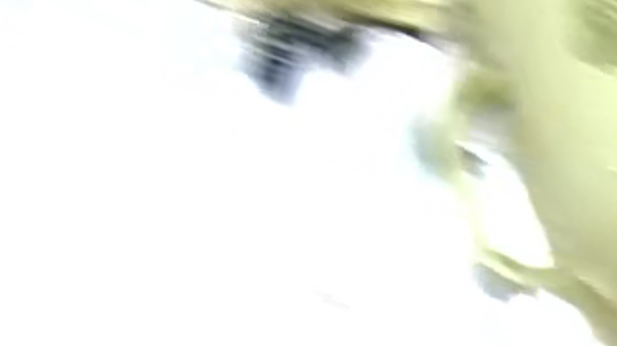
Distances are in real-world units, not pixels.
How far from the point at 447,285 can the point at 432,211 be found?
0.042 meters

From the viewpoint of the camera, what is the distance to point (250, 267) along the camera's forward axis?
579 mm

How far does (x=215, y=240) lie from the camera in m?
0.589

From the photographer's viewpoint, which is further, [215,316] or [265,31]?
[265,31]

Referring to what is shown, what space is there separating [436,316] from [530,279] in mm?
62

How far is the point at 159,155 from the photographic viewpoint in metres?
0.614

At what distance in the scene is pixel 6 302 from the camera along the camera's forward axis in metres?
0.592

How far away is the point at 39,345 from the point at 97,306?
0.035 metres

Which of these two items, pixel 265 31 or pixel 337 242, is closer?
pixel 337 242

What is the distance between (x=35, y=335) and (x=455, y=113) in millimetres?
246

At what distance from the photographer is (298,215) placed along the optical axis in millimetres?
587

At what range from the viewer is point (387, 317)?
0.554 metres

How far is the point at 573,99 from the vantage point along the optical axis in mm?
488

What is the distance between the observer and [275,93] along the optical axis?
61.9 cm

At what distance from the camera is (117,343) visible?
0.575 m

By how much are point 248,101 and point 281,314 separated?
126 millimetres

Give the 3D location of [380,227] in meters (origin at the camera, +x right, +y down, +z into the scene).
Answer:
(0.038, 0.028, 0.574)

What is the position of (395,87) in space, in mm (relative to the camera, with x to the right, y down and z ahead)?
(49, -47, 604)

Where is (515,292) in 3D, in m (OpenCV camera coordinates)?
(0.098, 0.057, 0.516)

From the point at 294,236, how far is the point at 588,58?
0.622 feet
